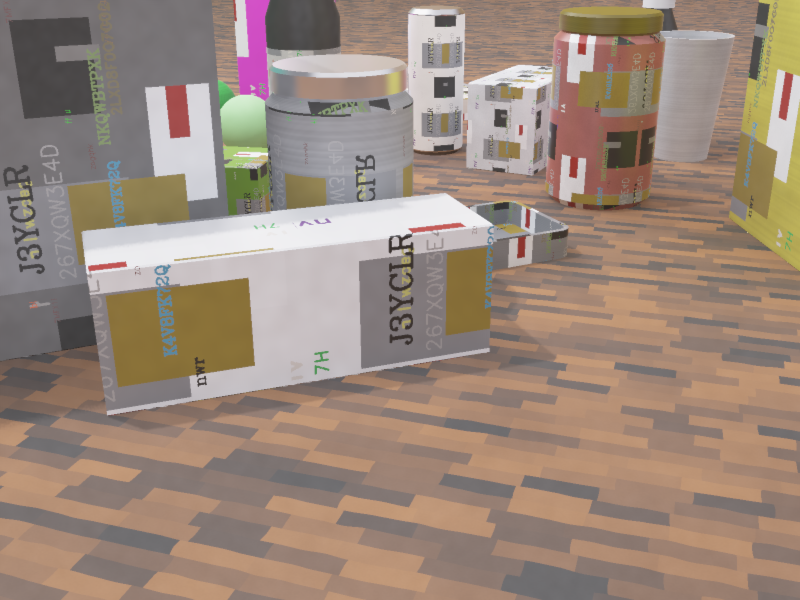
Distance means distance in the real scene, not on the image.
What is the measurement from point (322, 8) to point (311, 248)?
13.98 inches

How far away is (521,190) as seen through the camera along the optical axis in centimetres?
76.2

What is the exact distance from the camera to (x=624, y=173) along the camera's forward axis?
692 mm

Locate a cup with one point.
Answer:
(690, 93)

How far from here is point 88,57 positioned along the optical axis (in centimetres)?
43.4

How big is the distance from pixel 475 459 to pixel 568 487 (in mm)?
41

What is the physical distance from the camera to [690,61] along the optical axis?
807 mm

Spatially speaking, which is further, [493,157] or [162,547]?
[493,157]

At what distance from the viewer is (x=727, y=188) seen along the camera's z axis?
764 millimetres

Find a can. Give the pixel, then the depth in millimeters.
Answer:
[436, 77], 846 millimeters

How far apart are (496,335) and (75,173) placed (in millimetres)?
231

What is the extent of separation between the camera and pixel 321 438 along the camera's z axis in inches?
15.58

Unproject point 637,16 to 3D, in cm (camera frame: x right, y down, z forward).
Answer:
(17.0, -20.3, 65.3)

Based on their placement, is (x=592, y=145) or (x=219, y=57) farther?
(x=219, y=57)

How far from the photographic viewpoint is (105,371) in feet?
1.33

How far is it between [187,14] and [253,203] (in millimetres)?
204

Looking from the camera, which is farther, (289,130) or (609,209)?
(609,209)

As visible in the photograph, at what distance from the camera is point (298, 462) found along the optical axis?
378mm

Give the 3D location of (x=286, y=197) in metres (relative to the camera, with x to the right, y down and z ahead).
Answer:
(-0.061, -0.055, 0.494)
